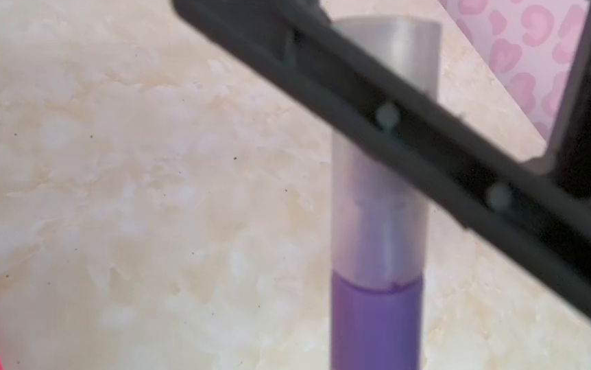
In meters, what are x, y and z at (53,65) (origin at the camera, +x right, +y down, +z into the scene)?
(-0.166, -0.081, 0.353)

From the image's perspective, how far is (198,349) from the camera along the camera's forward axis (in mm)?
290

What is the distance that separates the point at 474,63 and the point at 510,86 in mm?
105

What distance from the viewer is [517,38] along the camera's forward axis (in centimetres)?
69.1

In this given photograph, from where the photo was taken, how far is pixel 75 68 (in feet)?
1.18

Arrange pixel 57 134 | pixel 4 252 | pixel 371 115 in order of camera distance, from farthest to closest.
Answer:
pixel 57 134 → pixel 4 252 → pixel 371 115

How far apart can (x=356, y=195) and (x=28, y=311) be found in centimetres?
25.2

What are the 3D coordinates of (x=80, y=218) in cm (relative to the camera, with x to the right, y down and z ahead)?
(-12.5, 1.7, 30.3)

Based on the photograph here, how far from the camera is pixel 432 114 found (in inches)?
2.07

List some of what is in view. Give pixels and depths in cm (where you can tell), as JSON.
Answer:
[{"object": "clear cap", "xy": [380, 228]}, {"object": "desk", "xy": [14, 95], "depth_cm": 32.9}]

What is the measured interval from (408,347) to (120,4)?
16.26 inches

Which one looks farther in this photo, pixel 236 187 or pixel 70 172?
pixel 236 187

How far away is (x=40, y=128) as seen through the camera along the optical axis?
0.32 meters

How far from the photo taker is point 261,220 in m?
0.35

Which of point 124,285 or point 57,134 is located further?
point 57,134

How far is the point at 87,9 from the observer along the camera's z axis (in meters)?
0.39

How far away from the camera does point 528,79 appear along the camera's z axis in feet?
2.26

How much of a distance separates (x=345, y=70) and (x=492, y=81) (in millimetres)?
678
